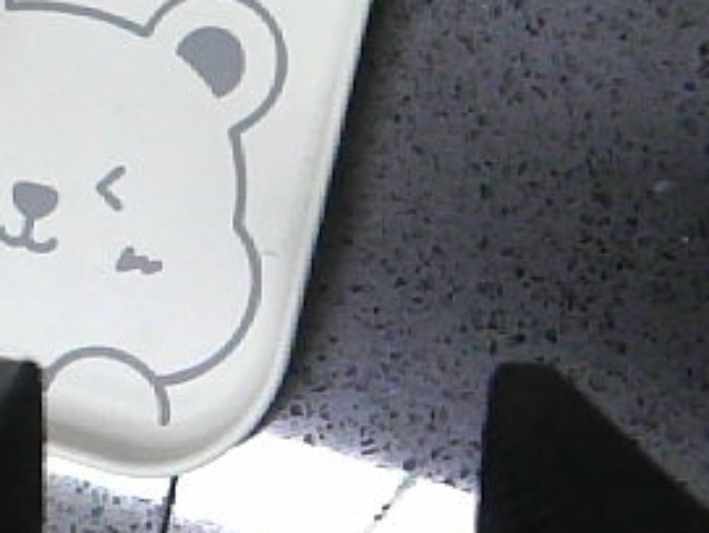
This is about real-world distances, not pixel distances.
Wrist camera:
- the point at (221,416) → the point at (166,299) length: 3 centimetres
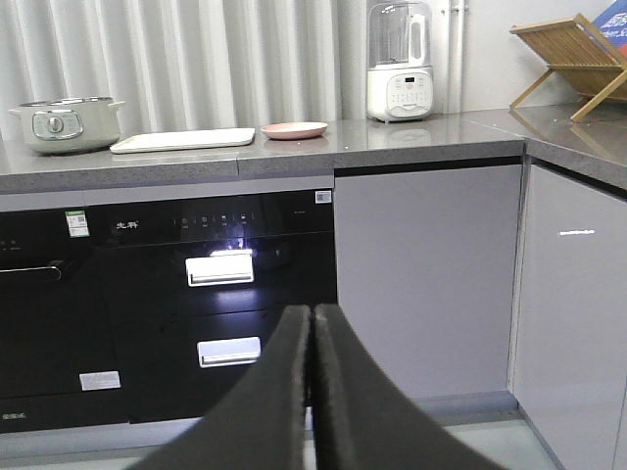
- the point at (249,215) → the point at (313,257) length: 20 centimetres
